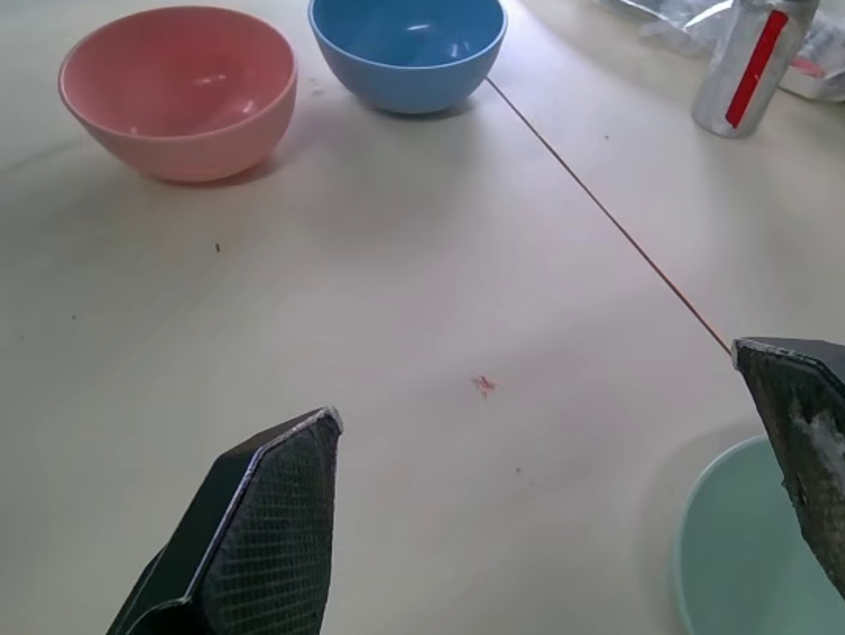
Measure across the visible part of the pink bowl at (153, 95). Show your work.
True span ≈ 12.7 cm
Opposite edges: (60, 95), (295, 95)
Apparent span = 295 - 60 = 235 px
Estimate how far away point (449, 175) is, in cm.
38.7
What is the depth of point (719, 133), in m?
0.444
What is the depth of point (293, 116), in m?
0.390
